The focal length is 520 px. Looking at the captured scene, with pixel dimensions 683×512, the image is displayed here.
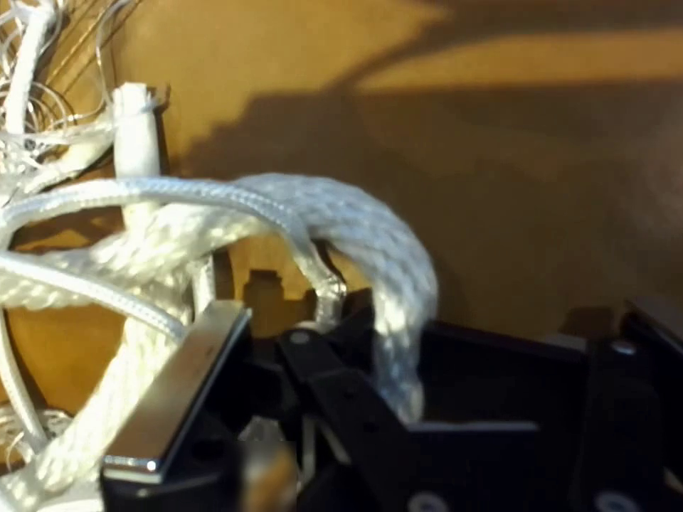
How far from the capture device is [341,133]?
0.167 metres

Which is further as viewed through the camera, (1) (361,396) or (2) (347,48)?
(2) (347,48)

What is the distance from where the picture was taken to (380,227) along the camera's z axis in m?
0.147

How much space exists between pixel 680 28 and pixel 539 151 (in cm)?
5.1

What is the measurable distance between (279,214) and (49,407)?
0.402ft

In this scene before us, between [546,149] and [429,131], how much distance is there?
36 millimetres

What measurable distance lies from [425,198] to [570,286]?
2.05 inches

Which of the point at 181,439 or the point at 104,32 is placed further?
the point at 104,32

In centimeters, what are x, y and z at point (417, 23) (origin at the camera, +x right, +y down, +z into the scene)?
(2.3, -7.1, 16.2)

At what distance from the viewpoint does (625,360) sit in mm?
116

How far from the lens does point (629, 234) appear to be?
0.164m

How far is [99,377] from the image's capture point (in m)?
0.185

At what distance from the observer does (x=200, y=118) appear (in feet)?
0.548

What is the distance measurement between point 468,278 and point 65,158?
13.8cm

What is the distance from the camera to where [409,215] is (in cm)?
16.8

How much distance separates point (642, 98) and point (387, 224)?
3.35 inches

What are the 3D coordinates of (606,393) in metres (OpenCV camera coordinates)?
(0.048, 0.025, 0.098)

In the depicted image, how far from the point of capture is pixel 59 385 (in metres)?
0.187

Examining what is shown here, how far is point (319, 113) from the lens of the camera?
16.6cm

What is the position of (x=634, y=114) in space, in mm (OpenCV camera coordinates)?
(86, -42, 161)

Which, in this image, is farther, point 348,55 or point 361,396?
point 348,55
